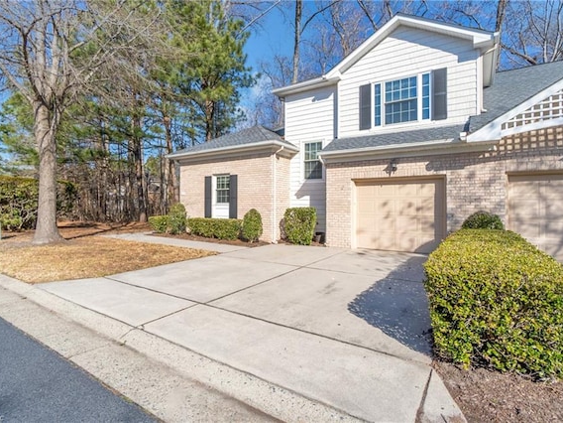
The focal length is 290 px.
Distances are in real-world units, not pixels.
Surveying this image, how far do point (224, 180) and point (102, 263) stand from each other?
6219 mm

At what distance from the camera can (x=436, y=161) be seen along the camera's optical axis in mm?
8058

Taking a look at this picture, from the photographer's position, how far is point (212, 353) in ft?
9.98

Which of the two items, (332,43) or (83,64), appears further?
(332,43)

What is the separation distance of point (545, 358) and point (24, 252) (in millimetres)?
11482

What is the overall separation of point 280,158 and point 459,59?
647 cm

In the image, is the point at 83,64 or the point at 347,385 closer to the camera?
the point at 347,385

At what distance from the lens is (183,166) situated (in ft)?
44.8

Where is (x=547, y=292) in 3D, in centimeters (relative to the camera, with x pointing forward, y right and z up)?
(233, 216, -66)

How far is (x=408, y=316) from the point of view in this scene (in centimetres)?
394

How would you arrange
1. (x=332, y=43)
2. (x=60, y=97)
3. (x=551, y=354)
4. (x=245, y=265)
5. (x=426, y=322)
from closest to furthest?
1. (x=551, y=354)
2. (x=426, y=322)
3. (x=245, y=265)
4. (x=60, y=97)
5. (x=332, y=43)

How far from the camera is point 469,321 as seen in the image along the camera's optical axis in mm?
2588

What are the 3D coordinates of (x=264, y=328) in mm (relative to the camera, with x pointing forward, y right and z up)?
(3641, -212, -1446)

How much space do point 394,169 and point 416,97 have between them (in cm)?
251

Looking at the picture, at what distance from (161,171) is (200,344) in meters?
21.5

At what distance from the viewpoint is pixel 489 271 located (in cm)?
258

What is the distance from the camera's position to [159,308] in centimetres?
430

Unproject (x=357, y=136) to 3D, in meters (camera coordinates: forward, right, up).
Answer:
(10.12, 2.65, 2.61)

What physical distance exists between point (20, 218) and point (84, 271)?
35.2 feet

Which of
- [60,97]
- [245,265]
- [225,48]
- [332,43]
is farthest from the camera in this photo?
[332,43]

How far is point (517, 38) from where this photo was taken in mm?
17014

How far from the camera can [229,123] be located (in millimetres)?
18509
